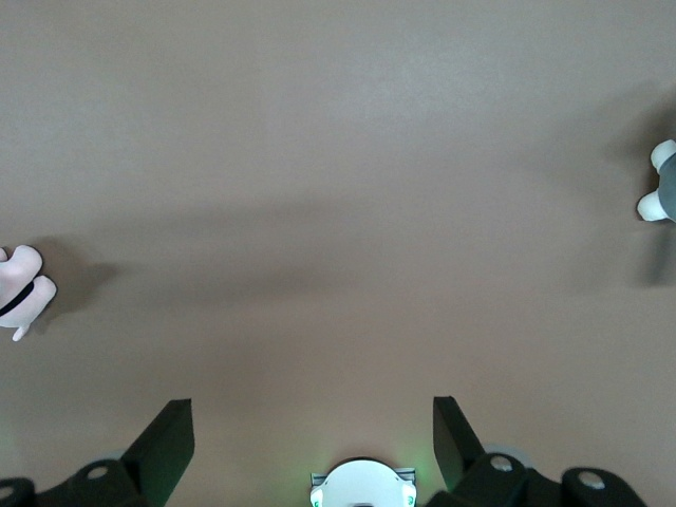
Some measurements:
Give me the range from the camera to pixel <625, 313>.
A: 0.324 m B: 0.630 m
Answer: B
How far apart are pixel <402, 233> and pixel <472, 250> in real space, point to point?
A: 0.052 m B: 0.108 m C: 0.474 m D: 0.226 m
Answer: B
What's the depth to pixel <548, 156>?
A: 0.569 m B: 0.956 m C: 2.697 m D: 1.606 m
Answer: A
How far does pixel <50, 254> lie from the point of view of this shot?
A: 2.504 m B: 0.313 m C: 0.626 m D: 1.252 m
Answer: C
